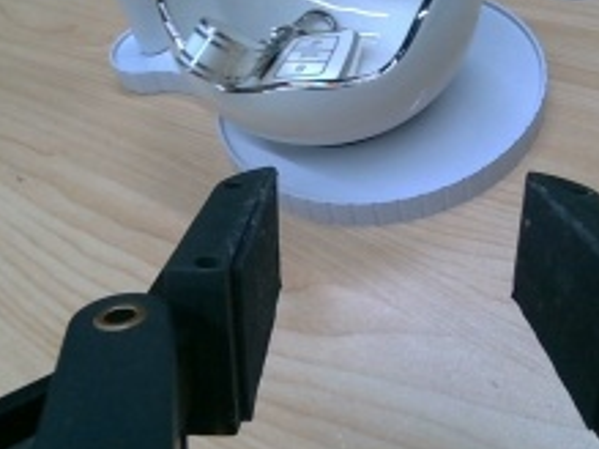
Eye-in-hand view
[request] Give a pixel on a white stand, and its distance along the optical axis in m.
[reply] (458, 135), 0.263 metres
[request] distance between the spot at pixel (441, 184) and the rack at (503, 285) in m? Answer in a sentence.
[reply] I can't spot any rack.
